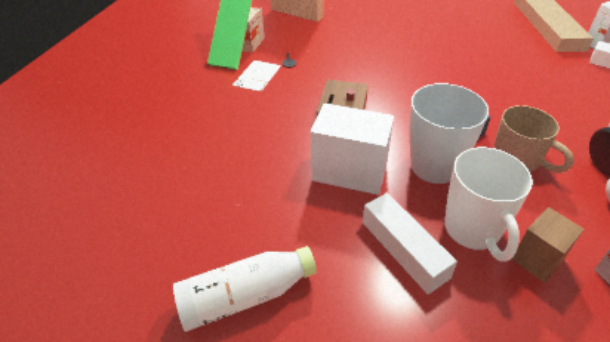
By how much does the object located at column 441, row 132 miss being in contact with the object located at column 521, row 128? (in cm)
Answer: 4.5 centimetres
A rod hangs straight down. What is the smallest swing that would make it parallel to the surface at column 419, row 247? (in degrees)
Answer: 89 degrees
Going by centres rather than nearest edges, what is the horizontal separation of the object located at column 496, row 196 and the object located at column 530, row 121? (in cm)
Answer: 15.8 centimetres
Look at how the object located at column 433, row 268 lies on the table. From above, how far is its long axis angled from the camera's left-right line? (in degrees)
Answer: 58 degrees
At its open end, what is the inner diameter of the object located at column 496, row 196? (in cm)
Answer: 7.9 centimetres
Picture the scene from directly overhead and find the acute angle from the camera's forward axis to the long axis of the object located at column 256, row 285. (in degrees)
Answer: 71 degrees
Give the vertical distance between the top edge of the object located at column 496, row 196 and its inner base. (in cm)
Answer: 9.1 centimetres
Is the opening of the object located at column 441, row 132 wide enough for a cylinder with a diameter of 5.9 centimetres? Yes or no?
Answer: yes
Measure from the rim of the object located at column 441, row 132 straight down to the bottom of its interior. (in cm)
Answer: 10.1 centimetres
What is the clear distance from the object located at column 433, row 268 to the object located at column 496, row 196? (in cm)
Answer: 3.7 centimetres
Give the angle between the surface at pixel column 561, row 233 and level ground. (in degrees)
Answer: 0 degrees
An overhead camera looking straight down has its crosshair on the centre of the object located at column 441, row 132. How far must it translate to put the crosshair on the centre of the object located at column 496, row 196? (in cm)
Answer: 10.7 centimetres
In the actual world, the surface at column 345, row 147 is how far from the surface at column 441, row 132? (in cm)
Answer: 11.6 centimetres
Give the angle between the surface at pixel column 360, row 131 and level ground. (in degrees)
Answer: 0 degrees
